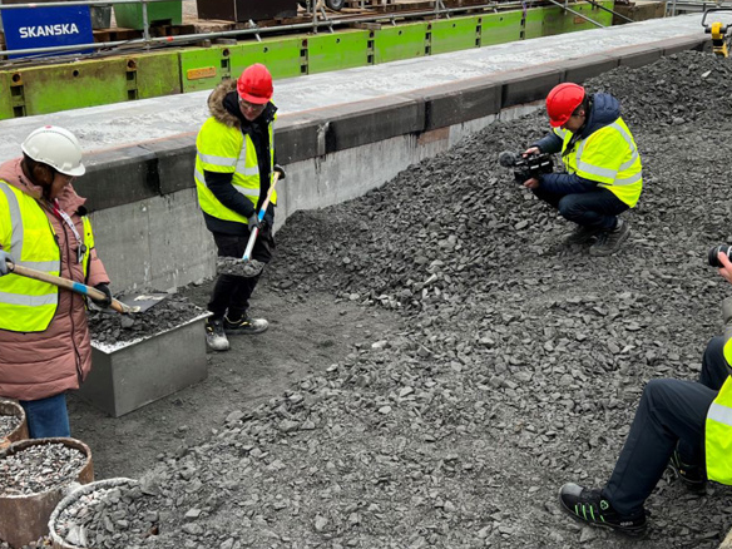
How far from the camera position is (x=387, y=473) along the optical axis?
13.4 feet

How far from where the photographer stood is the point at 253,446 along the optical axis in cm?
446

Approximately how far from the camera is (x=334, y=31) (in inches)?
491

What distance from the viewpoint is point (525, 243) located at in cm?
742

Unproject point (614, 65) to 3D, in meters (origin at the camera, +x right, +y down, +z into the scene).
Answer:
(3.44, -2.88, 11.88)

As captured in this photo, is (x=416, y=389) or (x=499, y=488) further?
(x=416, y=389)

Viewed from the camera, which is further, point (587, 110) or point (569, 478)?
point (587, 110)

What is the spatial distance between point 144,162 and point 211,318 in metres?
1.35

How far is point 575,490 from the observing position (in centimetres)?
377

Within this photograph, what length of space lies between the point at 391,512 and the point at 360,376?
1440 mm

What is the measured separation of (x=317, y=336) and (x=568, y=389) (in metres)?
2.58

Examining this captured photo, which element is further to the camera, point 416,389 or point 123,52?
point 123,52

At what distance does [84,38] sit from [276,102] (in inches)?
91.0

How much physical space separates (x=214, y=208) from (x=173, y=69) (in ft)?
15.2

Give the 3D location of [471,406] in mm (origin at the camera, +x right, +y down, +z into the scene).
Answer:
(576, 719, 4676)

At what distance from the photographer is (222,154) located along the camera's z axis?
5947 mm

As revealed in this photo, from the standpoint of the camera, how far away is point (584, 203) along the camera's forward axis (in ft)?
22.0

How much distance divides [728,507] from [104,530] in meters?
2.73

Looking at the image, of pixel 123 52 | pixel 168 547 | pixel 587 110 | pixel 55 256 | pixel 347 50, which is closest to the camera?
pixel 168 547

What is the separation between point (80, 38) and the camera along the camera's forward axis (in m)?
9.65

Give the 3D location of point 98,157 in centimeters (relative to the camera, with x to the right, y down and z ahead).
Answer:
(-208, -91, 679)

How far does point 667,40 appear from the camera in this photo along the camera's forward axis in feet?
47.5

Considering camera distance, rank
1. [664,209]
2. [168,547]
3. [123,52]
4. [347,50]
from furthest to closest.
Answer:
1. [347,50]
2. [123,52]
3. [664,209]
4. [168,547]
